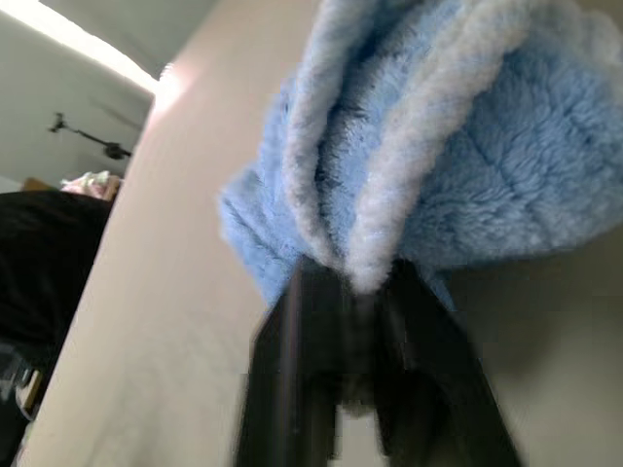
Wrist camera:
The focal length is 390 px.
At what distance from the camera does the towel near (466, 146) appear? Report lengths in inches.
3 inches

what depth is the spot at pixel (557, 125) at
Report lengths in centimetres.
6 centimetres

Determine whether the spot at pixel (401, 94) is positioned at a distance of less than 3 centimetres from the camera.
no

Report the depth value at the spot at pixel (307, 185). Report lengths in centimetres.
7 centimetres

